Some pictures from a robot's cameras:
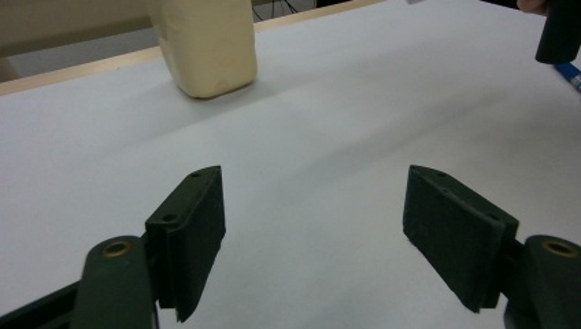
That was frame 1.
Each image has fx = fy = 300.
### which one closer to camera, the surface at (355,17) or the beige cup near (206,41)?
beige cup near (206,41)

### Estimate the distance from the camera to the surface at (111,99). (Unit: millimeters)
320

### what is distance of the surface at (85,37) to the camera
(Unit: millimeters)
1358

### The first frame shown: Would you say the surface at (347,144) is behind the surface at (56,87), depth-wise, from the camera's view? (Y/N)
N.

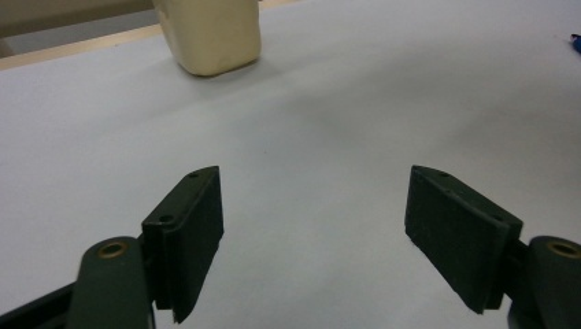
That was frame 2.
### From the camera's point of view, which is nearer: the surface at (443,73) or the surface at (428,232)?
surface at (428,232)

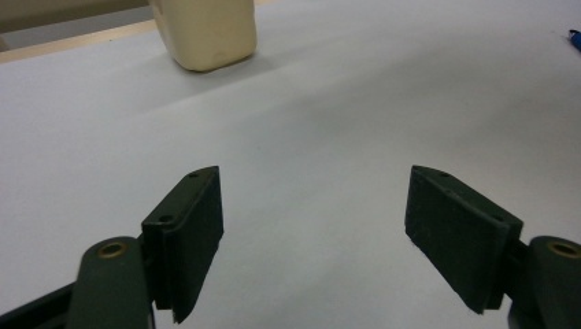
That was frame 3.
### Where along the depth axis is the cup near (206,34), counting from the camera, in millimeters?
265

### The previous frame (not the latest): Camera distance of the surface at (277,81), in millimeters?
292

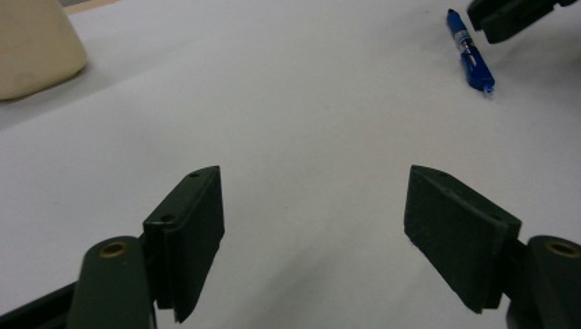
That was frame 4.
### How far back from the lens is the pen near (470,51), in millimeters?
258

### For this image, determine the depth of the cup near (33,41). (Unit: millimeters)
214

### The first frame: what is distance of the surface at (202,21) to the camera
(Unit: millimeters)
254

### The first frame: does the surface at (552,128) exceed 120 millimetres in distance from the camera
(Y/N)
Y.

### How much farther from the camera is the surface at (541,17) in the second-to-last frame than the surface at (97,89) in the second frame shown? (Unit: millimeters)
95

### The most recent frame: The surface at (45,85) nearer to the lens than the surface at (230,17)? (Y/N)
Y.

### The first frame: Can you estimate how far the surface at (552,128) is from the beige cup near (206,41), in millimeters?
323

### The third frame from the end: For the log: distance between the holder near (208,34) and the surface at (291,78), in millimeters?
85

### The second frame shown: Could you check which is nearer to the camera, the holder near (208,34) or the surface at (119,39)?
holder near (208,34)

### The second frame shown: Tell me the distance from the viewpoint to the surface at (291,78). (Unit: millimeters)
296

